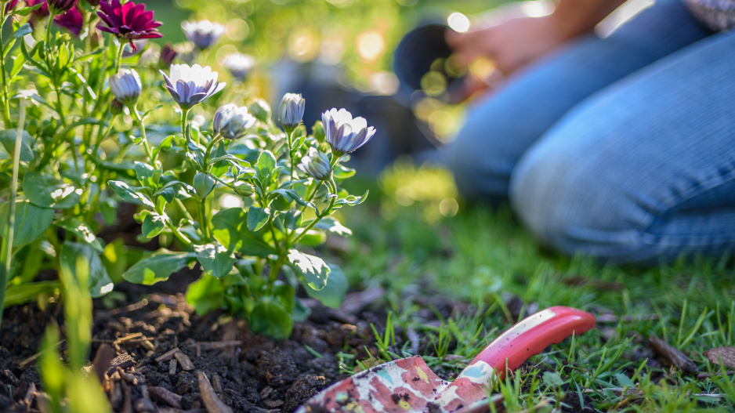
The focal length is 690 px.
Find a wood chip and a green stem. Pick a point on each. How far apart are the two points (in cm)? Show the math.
Wood chip: pixel (672, 355), depth ≈ 61.2 cm
Green stem: pixel (322, 214), depth ≈ 54.1 cm
Offset across the image ≈ 33.0 cm
Depth offset = 61.2 - 54.1 = 7.1 cm
Straight-line distance = sqrt(offset across the image^2 + depth offset^2) = sqrt(33.0^2 + 7.1^2) = 33.8 cm
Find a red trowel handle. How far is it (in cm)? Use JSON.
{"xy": [534, 338], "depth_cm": 57.5}
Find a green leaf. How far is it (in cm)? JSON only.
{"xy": [158, 266], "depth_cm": 58.0}
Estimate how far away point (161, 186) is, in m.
0.554
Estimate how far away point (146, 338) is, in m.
0.600
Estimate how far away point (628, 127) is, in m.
0.816
